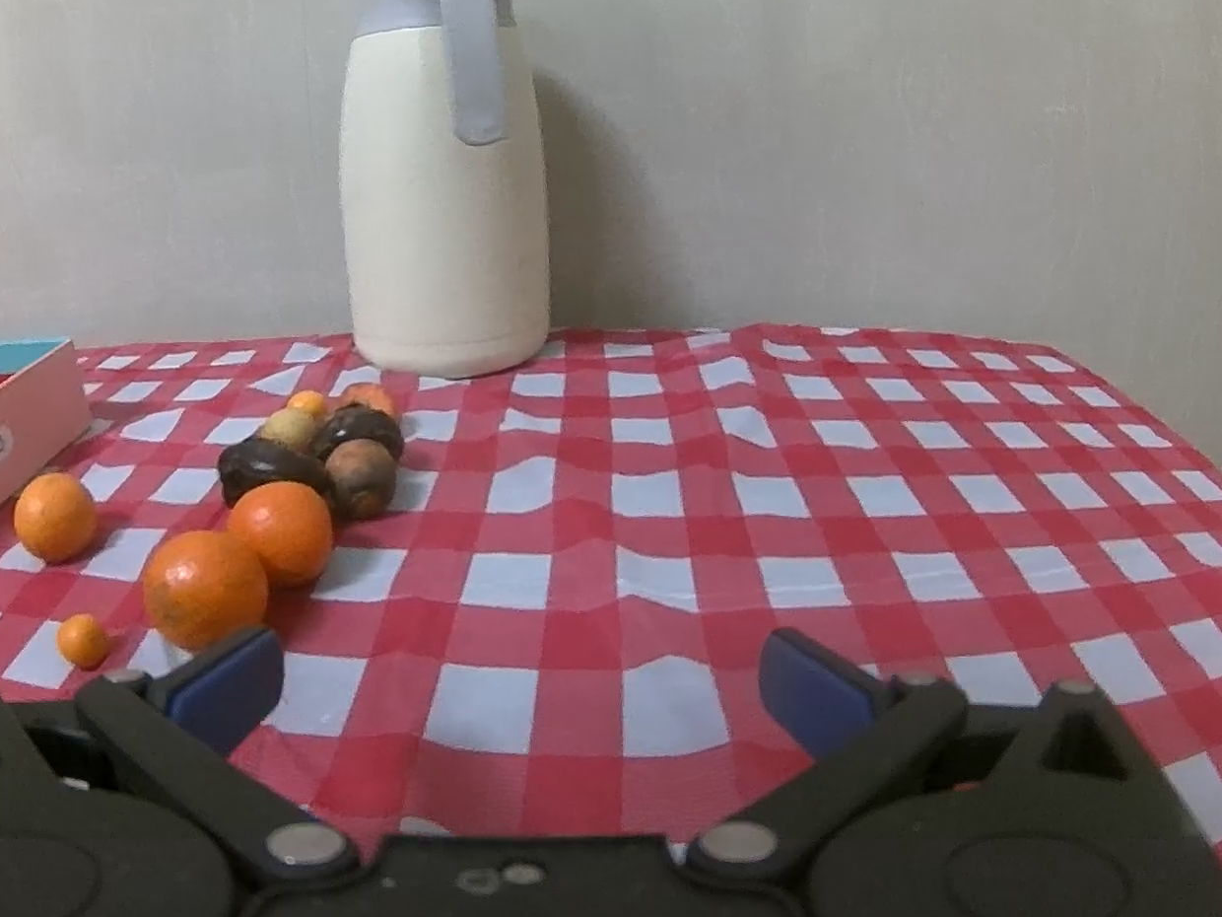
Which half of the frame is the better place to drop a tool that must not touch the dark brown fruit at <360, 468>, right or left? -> right
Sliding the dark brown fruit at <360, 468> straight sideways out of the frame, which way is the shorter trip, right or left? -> left
